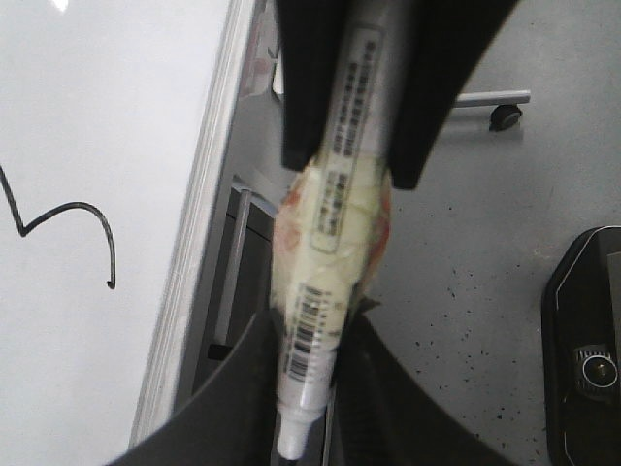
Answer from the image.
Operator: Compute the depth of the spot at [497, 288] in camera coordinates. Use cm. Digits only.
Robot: 100.4
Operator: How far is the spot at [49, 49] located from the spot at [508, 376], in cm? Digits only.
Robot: 94.9
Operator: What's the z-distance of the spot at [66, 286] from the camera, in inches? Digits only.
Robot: 10.0
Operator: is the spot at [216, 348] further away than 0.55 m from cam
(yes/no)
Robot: No
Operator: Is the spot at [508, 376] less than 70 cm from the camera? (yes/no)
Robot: No
